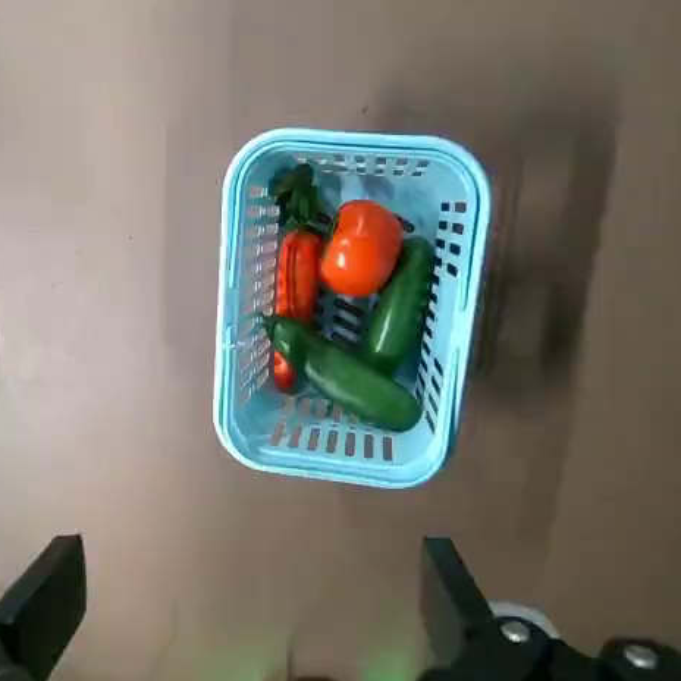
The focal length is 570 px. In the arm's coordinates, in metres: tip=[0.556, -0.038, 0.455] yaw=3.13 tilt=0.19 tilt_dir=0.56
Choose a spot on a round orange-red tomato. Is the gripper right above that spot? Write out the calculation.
Round orange-red tomato: pixel (360, 247)
Spot straight below the gripper: (349, 303)
Offset right in the picture ~ 0.013 m
Offset up in the picture ~ 0.061 m
Picture right, in the arm's axes = (cos(yaw), sin(yaw)) = (cos(3.13), sin(3.13)) = (-1.000, 0.012)
Picture up, in the arm's axes = (-sin(yaw), cos(yaw)) = (-0.012, -1.000)
Move = offset right * picture right + offset up * picture up = 0.013 * (-1.000, 0.012) + 0.061 * (-0.012, -1.000) = (-0.014, -0.061) m
New position = tip + move = (0.556, -0.038) + (-0.014, -0.061) = (0.542, -0.099) m
Length of the move = sqrt((-0.014)**2 + (-0.061)**2) = 0.063 m
Lined up (within 0.02 m)? 0.063 >= 0.02, so no
